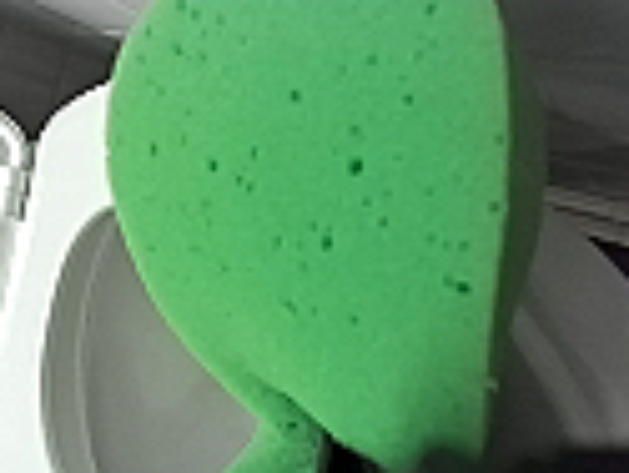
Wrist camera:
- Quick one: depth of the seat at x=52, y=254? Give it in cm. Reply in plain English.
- It's about 33.8 cm away.
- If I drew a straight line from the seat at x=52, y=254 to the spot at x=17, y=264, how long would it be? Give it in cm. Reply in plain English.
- Estimated: 4.9 cm.
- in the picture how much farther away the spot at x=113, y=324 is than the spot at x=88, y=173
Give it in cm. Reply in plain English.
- Close to 7.6 cm.
